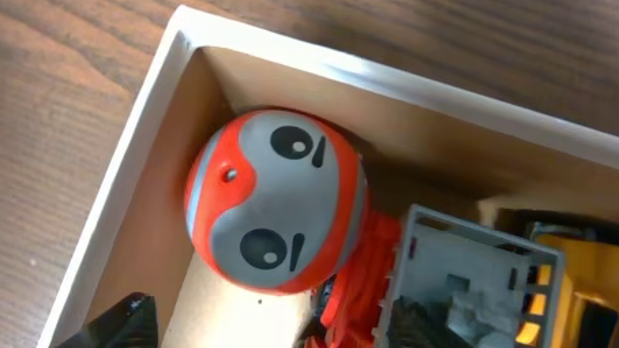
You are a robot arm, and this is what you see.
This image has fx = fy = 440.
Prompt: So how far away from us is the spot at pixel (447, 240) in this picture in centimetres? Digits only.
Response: 12.1

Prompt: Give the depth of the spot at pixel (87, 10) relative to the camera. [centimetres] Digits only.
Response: 20.0

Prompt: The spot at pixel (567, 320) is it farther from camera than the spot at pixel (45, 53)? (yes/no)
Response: no

